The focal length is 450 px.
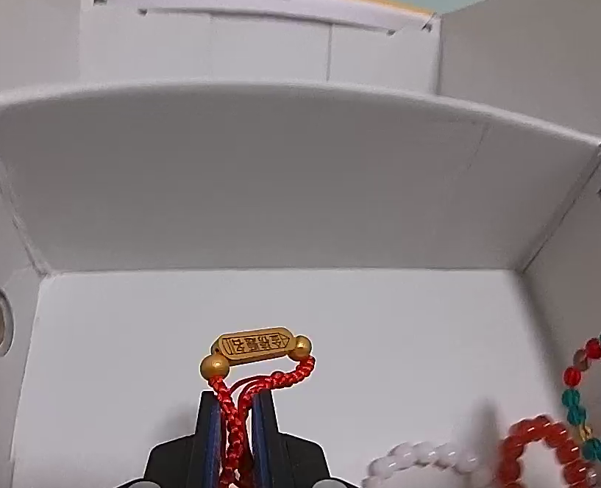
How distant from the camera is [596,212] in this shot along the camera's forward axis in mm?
235

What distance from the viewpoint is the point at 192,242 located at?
0.241m

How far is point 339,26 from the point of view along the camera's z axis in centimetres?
39.8

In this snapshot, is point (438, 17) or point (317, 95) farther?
point (438, 17)

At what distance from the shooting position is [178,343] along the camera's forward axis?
0.227 metres

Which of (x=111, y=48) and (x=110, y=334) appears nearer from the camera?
(x=110, y=334)

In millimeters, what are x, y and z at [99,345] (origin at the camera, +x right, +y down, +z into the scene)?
(-106, 52, 218)

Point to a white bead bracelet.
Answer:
(429,458)

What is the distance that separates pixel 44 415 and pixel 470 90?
410mm

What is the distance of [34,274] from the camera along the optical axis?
0.745 feet

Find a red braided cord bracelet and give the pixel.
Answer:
(237, 421)

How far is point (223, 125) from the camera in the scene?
0.190 metres

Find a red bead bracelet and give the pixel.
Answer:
(543,483)

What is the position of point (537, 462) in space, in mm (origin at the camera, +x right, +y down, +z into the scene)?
(143, 119, 215)

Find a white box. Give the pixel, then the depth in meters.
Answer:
(274,186), 0.220 meters

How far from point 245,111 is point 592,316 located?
0.231m

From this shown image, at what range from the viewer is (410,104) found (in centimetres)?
19.6

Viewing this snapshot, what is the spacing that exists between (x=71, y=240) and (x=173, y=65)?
21.9 cm

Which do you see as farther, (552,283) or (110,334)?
(552,283)

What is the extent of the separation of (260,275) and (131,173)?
0.327ft

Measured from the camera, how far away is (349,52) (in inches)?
15.99
